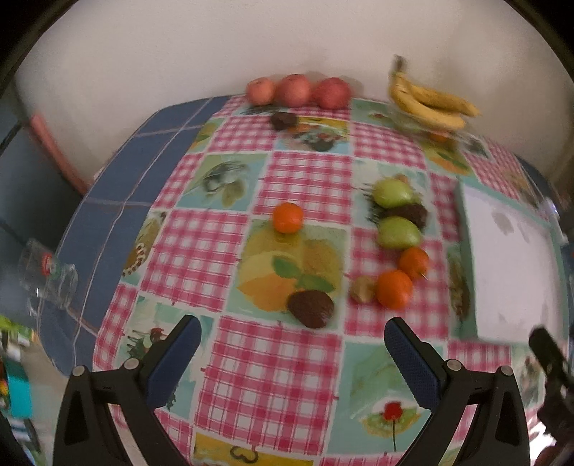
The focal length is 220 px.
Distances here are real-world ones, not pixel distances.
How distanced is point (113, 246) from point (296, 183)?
0.30 meters

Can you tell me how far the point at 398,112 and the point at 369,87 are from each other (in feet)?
0.54

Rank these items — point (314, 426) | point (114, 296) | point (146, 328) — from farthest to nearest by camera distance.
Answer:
1. point (114, 296)
2. point (146, 328)
3. point (314, 426)

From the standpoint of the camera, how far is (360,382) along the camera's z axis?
0.565 ft

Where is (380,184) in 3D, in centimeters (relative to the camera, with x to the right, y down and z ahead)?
(10.8, -8.1, 24.0)

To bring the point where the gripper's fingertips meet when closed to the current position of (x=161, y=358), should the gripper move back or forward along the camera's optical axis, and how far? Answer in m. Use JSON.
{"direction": "back", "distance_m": 0.065}

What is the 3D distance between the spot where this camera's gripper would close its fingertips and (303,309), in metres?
0.06

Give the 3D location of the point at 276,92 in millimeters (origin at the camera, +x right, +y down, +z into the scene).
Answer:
(-31, -340, 378)

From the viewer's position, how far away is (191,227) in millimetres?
266

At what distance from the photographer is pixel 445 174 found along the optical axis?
278 millimetres

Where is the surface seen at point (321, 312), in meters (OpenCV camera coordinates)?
(0.026, 0.052, 0.184)

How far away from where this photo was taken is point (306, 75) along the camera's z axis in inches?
15.49

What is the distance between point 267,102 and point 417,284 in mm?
446

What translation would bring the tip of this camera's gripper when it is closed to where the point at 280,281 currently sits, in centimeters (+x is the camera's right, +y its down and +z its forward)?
(-1.0, -0.5, 9.6)

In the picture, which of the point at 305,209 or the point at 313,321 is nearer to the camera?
the point at 313,321

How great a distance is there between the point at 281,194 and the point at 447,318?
0.25 meters

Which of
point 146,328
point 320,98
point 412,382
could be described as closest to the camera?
point 412,382

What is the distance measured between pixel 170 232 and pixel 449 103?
0.53 m

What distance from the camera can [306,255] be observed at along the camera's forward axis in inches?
9.37

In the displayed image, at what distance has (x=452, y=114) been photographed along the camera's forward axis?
0.27 meters

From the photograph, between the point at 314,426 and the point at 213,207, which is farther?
the point at 213,207

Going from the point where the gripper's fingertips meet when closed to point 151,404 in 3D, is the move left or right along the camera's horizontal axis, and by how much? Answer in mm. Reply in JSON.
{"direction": "left", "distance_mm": 48}

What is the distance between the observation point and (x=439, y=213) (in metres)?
0.25

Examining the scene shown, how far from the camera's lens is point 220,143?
0.34 meters

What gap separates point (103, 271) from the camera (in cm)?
24.4

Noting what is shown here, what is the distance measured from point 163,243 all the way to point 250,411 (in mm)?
227

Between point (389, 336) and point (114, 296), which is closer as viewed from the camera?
point (389, 336)
